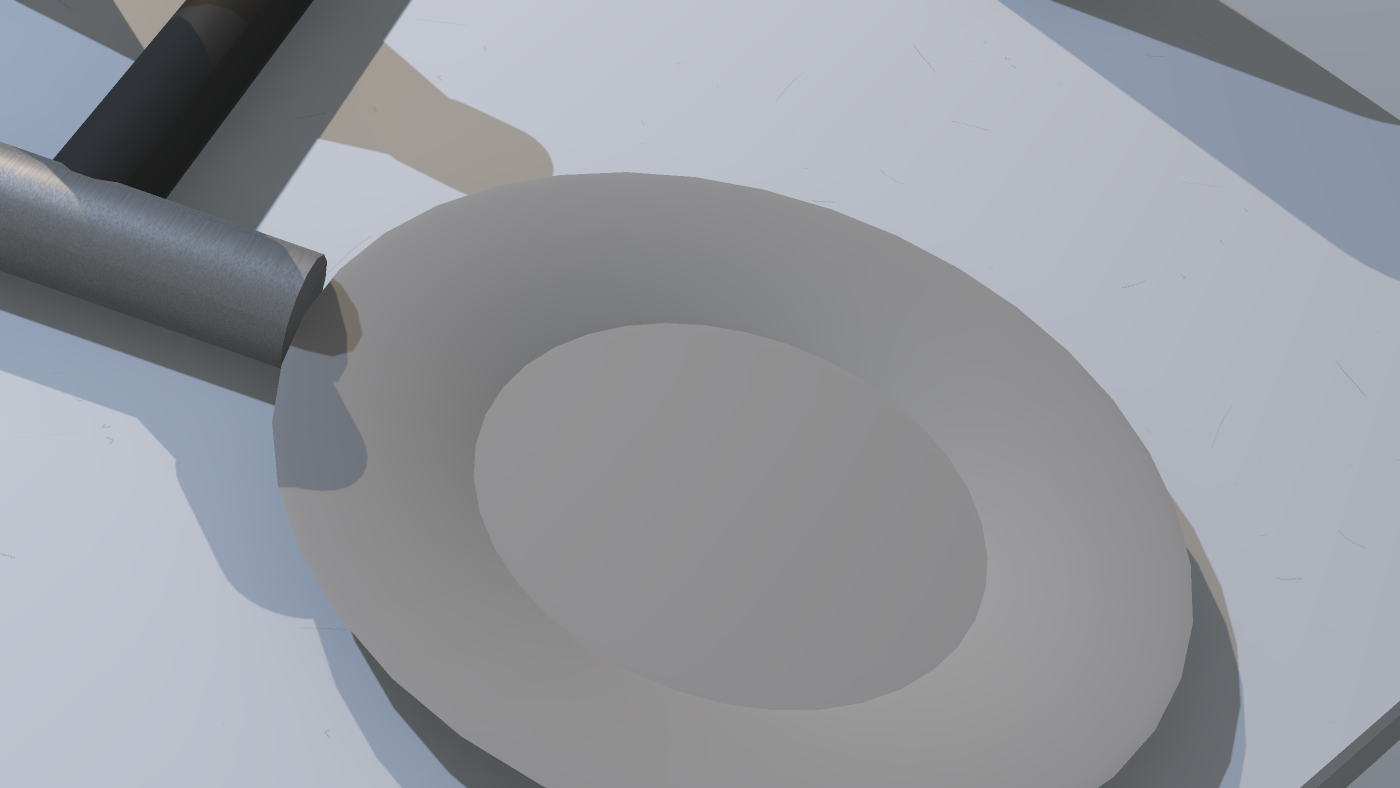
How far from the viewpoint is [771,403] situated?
522 mm

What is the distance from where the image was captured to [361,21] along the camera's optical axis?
0.602 meters

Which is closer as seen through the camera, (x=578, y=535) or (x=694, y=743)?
(x=694, y=743)

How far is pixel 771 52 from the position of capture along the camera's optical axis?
2.101 ft

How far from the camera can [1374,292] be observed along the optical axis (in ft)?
2.054

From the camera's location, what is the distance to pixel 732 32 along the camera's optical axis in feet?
2.110

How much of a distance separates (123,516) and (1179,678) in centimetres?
22.3

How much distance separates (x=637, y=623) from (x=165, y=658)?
96mm

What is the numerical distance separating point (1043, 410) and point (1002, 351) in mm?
20

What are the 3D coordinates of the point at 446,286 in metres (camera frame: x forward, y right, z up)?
(0.512, -0.058, 0.025)

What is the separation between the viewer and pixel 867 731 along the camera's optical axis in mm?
450

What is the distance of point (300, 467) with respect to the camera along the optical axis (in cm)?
45.5

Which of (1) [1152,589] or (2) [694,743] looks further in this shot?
(1) [1152,589]

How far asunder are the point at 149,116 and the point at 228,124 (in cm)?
4.7

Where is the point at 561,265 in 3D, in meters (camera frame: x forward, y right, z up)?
(0.530, -0.033, 0.031)

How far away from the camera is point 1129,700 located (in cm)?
46.5

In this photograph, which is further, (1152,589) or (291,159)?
(291,159)
